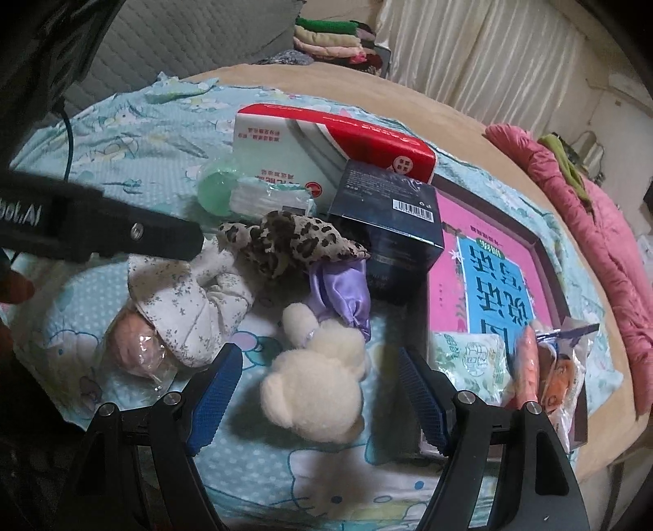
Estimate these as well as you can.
The camera sees the bear near [318, 384] at a depth of 9.8 cm.
The range from the camera to the red-and-white box near [318, 143] is 18.2 cm.
Going straight from the purple pouch near [343, 294] to the red-and-white box near [318, 143] covers 13.0 cm.
Along the camera's viewing axis, the purple pouch near [343, 294] is 12.7 cm out.
The vector from the spot at [420, 388] to the leopard cloth near [285, 239] has a length of 9.5 cm.
